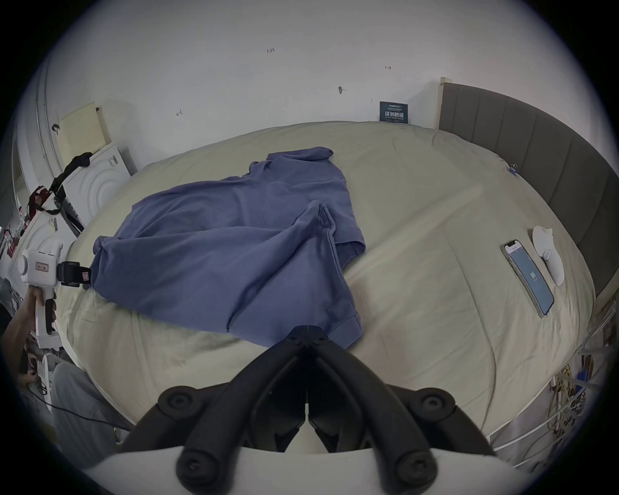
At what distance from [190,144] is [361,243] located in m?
1.27

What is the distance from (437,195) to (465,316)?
0.23 meters

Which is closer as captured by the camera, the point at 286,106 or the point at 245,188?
the point at 245,188

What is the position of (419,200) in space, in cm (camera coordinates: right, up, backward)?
(18.6, 8.0, -26.9)

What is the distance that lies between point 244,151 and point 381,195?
490mm

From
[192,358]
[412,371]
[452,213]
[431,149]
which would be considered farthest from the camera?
[431,149]

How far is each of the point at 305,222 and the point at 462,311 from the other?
0.688ft

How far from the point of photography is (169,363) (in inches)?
5.42

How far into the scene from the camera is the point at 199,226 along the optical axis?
269 mm

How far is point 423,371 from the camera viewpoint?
0.12m

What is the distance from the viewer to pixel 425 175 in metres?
0.32

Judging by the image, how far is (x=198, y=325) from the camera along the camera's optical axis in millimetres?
165

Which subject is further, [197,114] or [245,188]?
[197,114]

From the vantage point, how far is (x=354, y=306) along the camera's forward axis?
159mm

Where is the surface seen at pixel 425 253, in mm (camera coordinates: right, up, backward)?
(145, -7, -202)

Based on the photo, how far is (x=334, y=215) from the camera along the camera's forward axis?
9.06 inches

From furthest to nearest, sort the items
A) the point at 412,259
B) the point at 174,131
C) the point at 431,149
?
the point at 174,131 > the point at 431,149 > the point at 412,259

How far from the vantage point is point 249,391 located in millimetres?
50

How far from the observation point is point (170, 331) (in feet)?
0.54

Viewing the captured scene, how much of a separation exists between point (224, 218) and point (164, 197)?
264mm

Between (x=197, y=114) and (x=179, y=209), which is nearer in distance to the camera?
(x=179, y=209)

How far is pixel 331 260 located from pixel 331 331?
0.233 feet

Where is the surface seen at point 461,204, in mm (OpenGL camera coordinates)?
(280, 81, -256)
